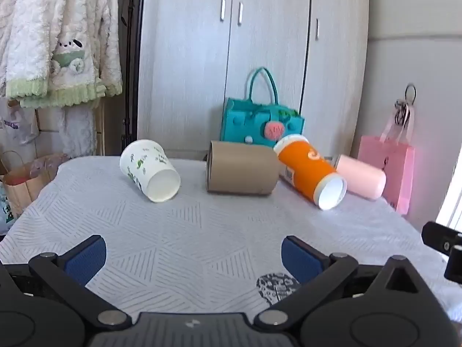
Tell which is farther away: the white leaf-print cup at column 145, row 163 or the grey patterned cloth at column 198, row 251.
That's the white leaf-print cup.
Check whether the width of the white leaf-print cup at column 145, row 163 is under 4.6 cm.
No
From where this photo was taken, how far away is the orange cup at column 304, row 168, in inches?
Maybe 16.2 in.
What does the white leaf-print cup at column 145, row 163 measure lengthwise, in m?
0.101 m, roughly.
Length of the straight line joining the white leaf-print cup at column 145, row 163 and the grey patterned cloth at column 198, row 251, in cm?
Approximately 14.5 cm.
